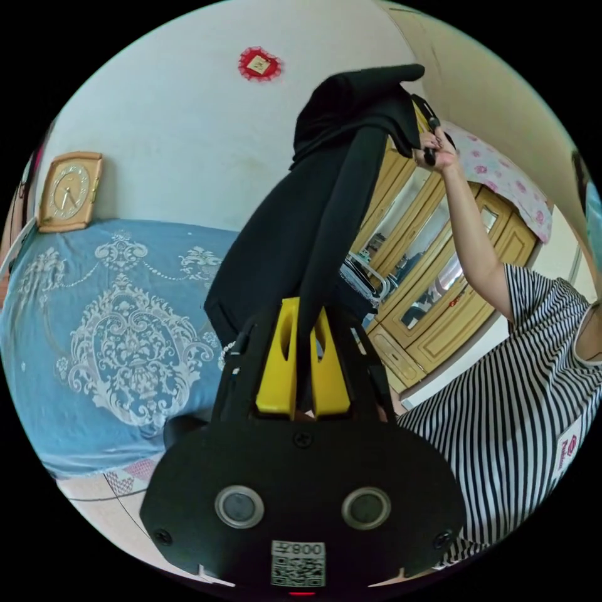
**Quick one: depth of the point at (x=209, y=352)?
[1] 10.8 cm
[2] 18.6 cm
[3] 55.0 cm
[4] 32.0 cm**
3

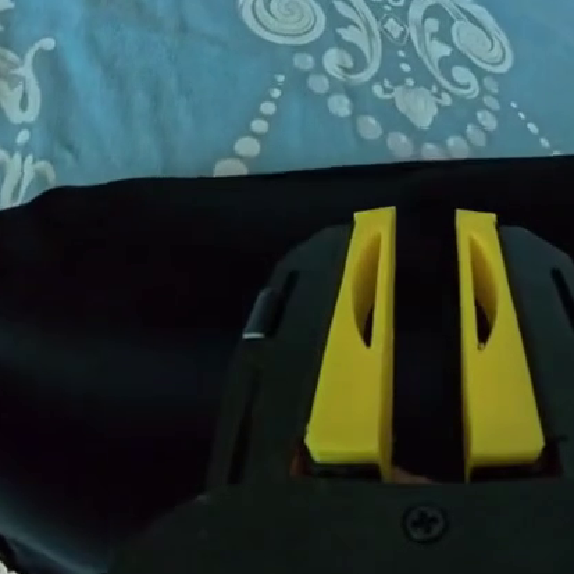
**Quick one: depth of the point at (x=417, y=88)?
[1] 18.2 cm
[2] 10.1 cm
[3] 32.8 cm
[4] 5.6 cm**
3

